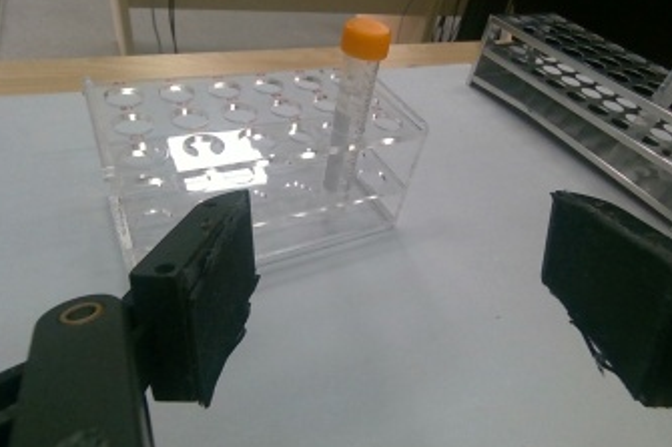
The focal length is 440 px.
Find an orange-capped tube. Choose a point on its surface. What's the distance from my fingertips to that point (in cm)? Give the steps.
Where the fingertips would meet: pixel (393, 220), depth: about 11.2 cm
Orange-capped tube: pixel (366, 37), depth: about 18.1 cm
Forward = object depth - fingertip depth = 18.1 - 11.2 = 6.9 cm
Right of the fingertips: about -0.5 cm
Down from the fingertips: about -7.5 cm
Straight-line distance = sqrt(forward^2 + right^2 + down^2) = sqrt(6.9^2 + (-0.5)^2 + (-7.5)^2) = 10.2 cm
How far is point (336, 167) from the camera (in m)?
0.22
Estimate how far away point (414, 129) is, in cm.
23.1
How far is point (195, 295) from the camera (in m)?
0.07
